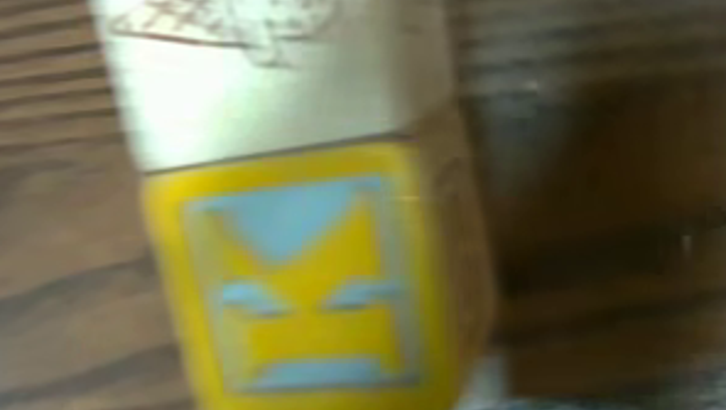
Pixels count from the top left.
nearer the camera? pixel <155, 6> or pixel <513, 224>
pixel <155, 6>

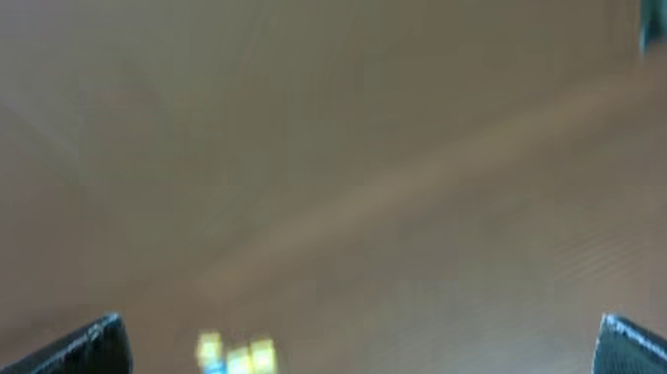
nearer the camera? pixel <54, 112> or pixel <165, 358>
pixel <54, 112>

